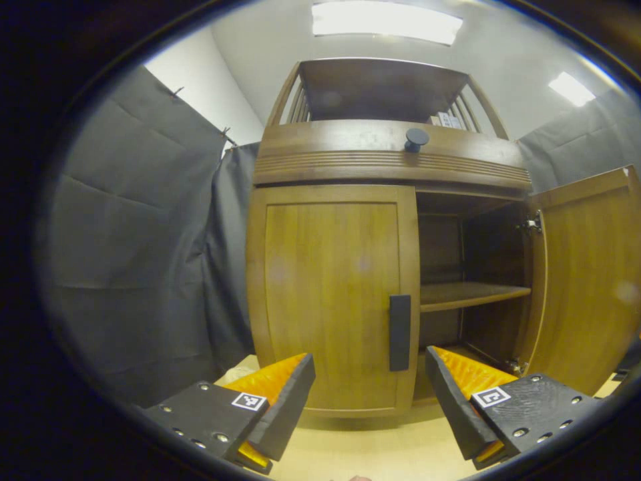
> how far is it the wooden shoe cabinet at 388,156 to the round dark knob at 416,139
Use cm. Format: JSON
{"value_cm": 6.4}
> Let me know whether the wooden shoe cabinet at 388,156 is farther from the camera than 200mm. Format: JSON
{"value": true}
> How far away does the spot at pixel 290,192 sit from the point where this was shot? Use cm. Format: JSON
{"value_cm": 35.4}
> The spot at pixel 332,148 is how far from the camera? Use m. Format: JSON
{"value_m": 0.357}
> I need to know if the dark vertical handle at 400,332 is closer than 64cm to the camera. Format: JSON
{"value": true}
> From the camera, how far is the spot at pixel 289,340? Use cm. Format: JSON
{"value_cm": 32.6}
